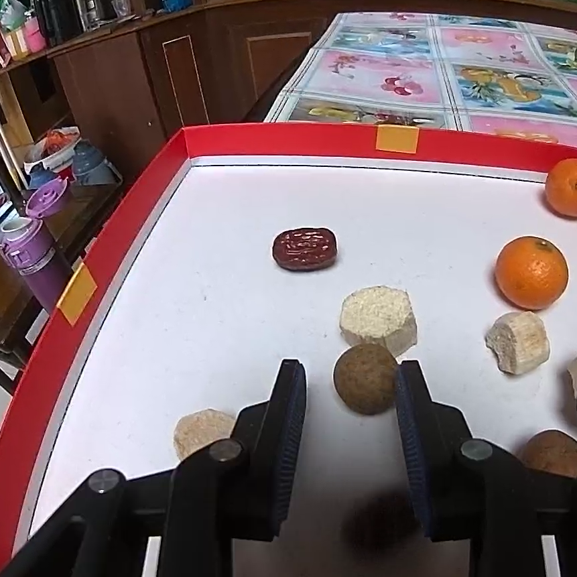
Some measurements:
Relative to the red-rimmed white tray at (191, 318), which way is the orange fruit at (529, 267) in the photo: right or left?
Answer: Right
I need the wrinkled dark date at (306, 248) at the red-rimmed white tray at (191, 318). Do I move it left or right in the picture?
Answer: Left
